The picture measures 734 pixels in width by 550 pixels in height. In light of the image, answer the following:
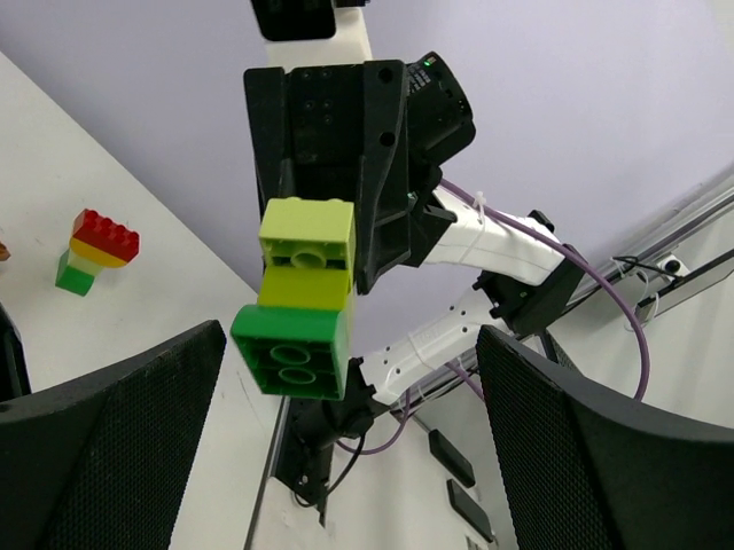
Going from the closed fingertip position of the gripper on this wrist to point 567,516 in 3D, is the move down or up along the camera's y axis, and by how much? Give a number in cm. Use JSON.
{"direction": "down", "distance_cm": 2.6}

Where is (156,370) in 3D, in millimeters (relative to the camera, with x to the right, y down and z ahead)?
(-48, 21, 103)

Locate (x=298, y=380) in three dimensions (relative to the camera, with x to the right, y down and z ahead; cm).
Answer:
(-2.4, 3.7, 15.9)

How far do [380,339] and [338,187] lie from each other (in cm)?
72.1

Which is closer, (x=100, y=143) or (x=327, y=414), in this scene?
(x=327, y=414)

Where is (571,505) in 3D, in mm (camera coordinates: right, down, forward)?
(37, 41, 80)

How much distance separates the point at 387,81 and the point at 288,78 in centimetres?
5.2

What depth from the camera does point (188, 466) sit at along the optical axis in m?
0.12

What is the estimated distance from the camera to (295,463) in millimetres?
599

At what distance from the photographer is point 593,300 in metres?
1.03

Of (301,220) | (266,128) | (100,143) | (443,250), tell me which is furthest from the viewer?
(100,143)

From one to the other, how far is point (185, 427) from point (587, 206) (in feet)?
2.83

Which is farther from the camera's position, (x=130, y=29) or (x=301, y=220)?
(x=130, y=29)

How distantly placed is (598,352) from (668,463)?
116.8cm

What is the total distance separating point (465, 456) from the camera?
3.828 feet

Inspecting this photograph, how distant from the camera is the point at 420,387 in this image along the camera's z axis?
0.95 m

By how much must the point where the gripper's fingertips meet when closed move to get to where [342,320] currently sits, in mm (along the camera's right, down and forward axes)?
(-2, -3, 3)

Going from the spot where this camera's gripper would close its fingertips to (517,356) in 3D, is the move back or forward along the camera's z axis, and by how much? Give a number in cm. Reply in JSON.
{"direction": "back", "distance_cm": 3.7}

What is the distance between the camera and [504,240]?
1.460 ft

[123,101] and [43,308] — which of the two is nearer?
[43,308]

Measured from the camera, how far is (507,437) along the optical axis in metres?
0.12

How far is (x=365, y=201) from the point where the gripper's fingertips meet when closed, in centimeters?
7.5

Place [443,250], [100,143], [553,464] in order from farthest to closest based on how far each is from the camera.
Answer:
[100,143], [443,250], [553,464]

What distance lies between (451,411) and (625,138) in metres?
0.72

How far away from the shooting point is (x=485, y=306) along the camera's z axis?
54.9 centimetres

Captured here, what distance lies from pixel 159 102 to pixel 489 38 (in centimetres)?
53.3

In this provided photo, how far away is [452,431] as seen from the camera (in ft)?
3.75
